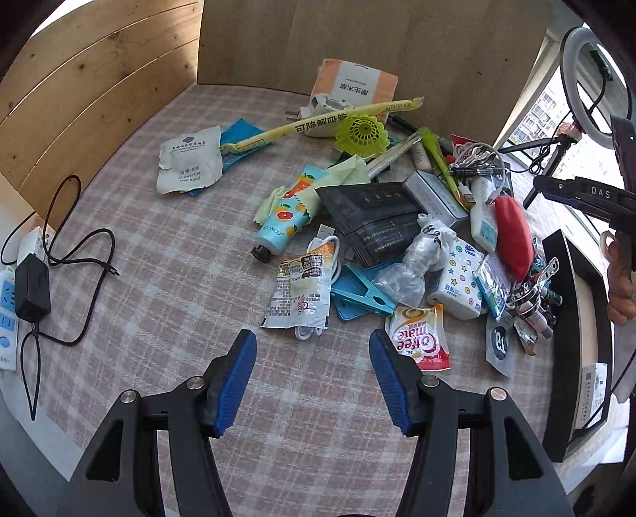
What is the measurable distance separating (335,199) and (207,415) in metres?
0.18

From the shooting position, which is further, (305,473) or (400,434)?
(400,434)

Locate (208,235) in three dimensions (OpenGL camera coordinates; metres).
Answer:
(-0.096, 0.031, -0.205)

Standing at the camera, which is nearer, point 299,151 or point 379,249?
point 379,249

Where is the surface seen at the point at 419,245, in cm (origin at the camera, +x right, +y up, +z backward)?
(8.5, 1.9, -18.3)

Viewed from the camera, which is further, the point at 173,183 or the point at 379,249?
the point at 173,183

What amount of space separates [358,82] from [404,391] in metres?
0.34

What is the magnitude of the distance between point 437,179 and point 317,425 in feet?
0.90

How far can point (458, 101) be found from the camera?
0.870 feet

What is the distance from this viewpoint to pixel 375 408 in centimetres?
16.7

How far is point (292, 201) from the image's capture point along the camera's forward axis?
0.686 ft

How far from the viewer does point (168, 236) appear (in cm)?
19.9

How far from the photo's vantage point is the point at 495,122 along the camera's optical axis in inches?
10.41

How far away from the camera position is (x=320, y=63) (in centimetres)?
27.8

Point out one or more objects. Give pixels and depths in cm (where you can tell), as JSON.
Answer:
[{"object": "checked cloth", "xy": [159, 259], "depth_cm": 18.9}, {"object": "Coffee mate packet", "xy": [421, 338], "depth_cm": 18.1}, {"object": "white sachet", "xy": [300, 292], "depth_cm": 17.7}, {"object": "black-rimmed container", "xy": [572, 326]}, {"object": "power strip", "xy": [8, 314]}]

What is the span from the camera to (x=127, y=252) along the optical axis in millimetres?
186

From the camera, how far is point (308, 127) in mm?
235

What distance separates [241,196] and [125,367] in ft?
0.64
